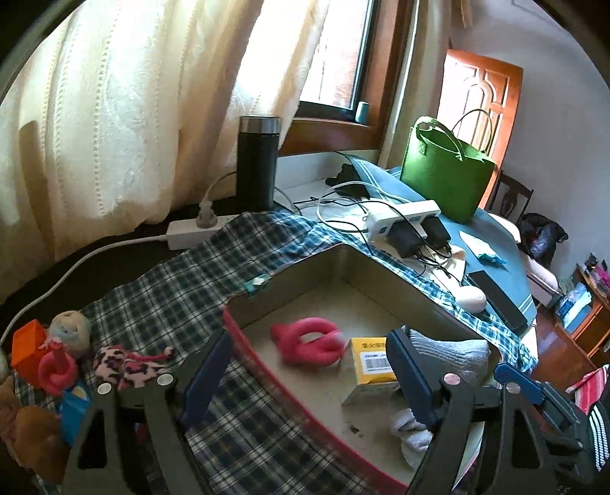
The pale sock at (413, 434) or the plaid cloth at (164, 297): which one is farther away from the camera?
The plaid cloth.
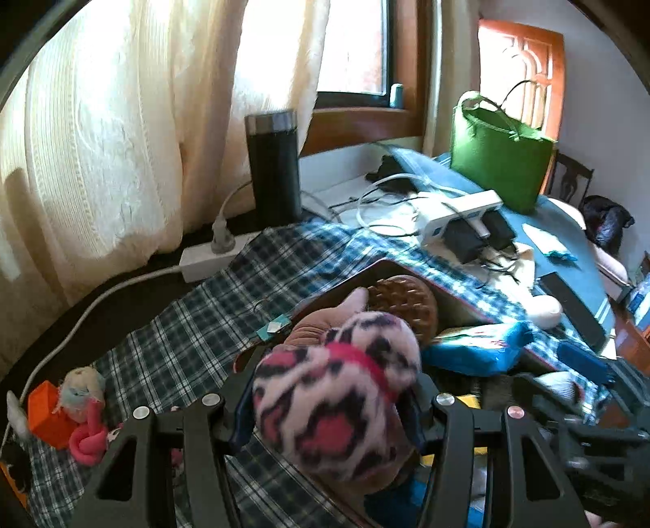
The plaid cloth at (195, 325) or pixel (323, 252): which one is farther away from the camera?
Pixel (323, 252).
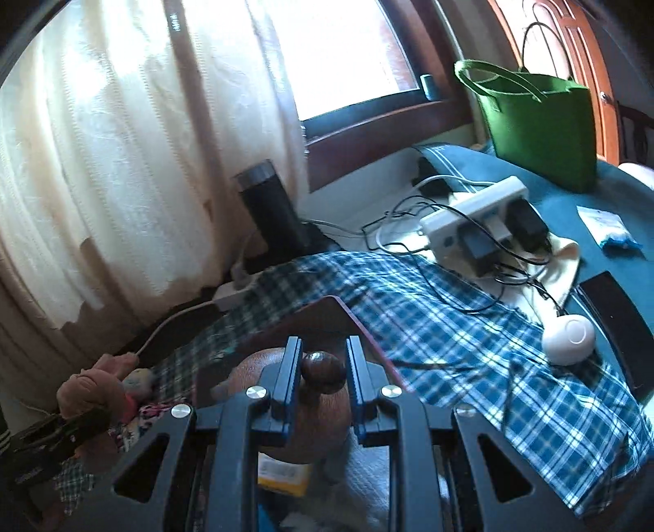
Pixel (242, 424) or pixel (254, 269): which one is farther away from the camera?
Pixel (254, 269).
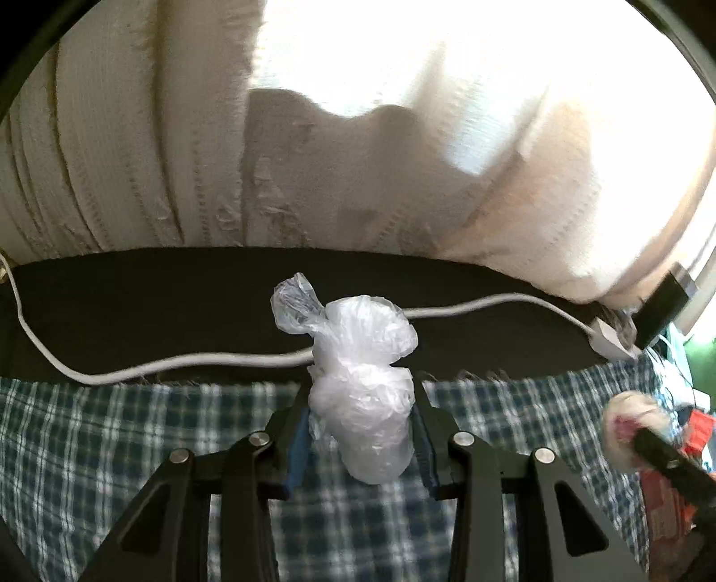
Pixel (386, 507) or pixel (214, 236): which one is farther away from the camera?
Pixel (214, 236).
